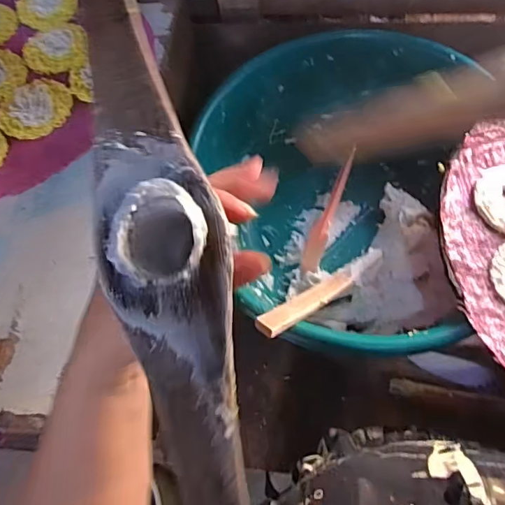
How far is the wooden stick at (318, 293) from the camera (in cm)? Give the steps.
Opposite edges: (259, 331), (381, 258)
Real span ≈ 16.1 cm
Span in pixels = √((381 - 259)² + (331 - 258)²) = 142 px
Focal length ≈ 460 px
Distance = focal length × real span / span in pixels = 460 × 16.1 / 142 = 52.2 cm
